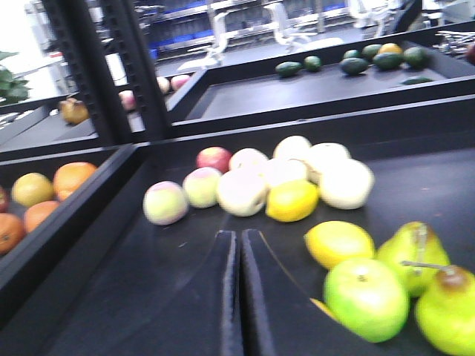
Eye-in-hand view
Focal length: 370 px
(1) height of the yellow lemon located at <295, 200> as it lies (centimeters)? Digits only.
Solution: 5.5
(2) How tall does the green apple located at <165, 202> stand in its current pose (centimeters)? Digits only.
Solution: 6.3
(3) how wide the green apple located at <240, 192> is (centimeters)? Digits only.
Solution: 8.6
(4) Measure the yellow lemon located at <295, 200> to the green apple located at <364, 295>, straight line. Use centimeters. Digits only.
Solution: 23.2
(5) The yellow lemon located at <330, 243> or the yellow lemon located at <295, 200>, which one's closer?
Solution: yellow lemon located at <330, 243>
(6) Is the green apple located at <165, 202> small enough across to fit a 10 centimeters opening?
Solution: yes
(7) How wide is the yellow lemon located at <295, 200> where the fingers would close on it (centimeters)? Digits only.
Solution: 8.1
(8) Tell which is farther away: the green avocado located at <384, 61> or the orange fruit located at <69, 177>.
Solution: green avocado
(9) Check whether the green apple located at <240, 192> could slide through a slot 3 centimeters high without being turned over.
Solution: no
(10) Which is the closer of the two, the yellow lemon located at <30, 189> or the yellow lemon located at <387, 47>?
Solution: yellow lemon located at <30, 189>
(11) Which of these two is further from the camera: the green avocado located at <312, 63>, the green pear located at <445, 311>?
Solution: green avocado
